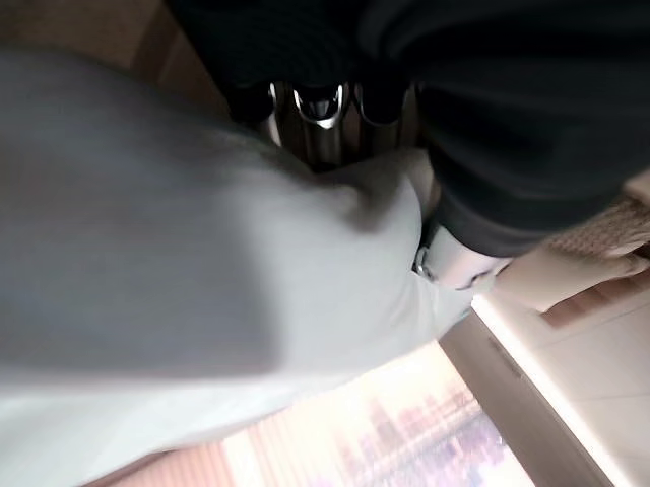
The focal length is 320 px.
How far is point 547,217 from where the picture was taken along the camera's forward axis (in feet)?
0.288

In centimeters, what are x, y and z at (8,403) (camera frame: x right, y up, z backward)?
(-9.8, -4.3, -9.5)

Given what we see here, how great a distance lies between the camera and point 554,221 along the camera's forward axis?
8.8 cm

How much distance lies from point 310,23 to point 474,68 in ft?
0.128

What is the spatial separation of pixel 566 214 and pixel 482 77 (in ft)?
0.162

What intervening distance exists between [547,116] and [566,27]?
0.014 m

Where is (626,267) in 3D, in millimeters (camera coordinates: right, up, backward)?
(832, -16, -898)

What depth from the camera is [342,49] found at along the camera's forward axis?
7.8 cm

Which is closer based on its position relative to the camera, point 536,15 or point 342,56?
point 536,15

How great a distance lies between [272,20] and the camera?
7.4 cm

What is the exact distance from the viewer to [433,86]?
6.9 cm

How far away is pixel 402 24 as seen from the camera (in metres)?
0.062

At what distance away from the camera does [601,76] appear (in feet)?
0.170

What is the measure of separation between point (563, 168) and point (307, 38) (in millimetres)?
65

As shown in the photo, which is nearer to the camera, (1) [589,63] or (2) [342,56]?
(1) [589,63]

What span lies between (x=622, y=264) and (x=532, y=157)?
113.5 centimetres

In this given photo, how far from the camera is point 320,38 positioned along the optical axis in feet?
0.249

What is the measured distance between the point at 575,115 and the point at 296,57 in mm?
64

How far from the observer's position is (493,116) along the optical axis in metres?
0.065

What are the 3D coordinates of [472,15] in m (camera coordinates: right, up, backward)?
(0.026, 0.046, -0.060)
